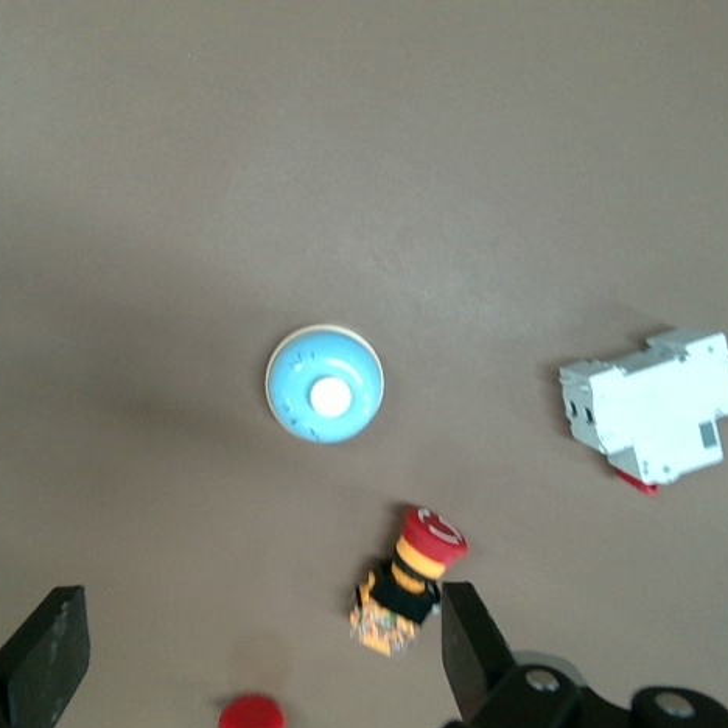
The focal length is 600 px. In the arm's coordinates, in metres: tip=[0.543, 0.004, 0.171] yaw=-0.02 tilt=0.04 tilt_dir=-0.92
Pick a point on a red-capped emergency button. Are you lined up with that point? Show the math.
Red-capped emergency button: pixel (409, 576)
Where the gripper would land: (274, 436)
Gap right in the image ≈ 0.073 m
Gap up in the image ≈ -0.074 m
Image right, in the arm's axes = (cos(yaw), sin(yaw)) = (cos(-0.02), sin(-0.02)) = (1.000, -0.020)
Image up, in the arm's axes = (-sin(yaw), cos(yaw)) = (0.020, 1.000)
Move = gap right × image right + gap up × image up = 0.073 × (1.000, -0.020) + (-0.074) × (0.020, 1.000) = (0.072, -0.075) m
Goal = tip + move = (0.543, 0.004) + (0.072, -0.075) = (0.615, -0.071) m
Length of the move = √(0.072² + (-0.075)²) = 0.104 m
Lined up (within 0.02 m)? 0.104 ≥ 0.02, so no
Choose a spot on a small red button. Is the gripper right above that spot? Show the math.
Small red button: pixel (251, 722)
Where the gripper would land: (274, 436)
Gap right in the image ≈ -0.016 m
Gap up in the image ≈ -0.164 m
Image right, in the arm's axes = (cos(yaw), sin(yaw)) = (cos(-0.02), sin(-0.02)) = (1.000, -0.020)
Image up, in the arm's axes = (-sin(yaw), cos(yaw)) = (0.020, 1.000)
Move = gap right × image right + gap up × image up = -0.016 × (1.000, -0.020) + (-0.164) × (0.020, 1.000) = (-0.019, -0.164) m
Goal = tip + move = (0.543, 0.004) + (-0.019, -0.164) = (0.524, -0.160) m
Length of the move = √((-0.019)² + (-0.164)²) = 0.165 m
Lined up (within 0.02 m)? 0.165 ≥ 0.02, so no
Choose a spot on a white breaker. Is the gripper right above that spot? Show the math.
White breaker: pixel (651, 405)
Where the gripper would land: (274, 436)
Gap right in the image ≈ 0.196 m
Gap up in the image ≈ 0.021 m
Image right, in the arm's axes = (cos(yaw), sin(yaw)) = (cos(-0.02), sin(-0.02)) = (1.000, -0.020)
Image up, in the arm's axes = (-sin(yaw), cos(yaw)) = (0.020, 1.000)
Move = gap right × image right + gap up × image up = 0.196 × (1.000, -0.020) + 0.021 × (0.020, 1.000) = (0.196, 0.017) m
Goal = tip + move = (0.543, 0.004) + (0.196, 0.017) = (0.739, 0.021) m
Length of the move = √(0.196² + 0.017²) = 0.197 m
Lined up (within 0.02 m)? 0.197 ≥ 0.02, so no
